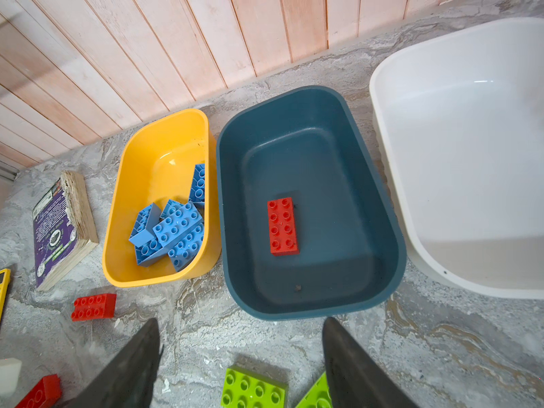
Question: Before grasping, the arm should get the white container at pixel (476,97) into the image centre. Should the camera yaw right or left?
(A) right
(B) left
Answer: (A) right

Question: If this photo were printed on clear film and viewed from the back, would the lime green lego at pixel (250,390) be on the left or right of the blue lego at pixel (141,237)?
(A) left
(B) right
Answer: (A) left

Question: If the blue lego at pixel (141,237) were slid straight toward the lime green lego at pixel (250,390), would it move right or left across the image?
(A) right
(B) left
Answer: (A) right

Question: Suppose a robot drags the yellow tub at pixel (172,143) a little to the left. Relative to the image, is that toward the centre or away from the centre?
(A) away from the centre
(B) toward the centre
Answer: (A) away from the centre

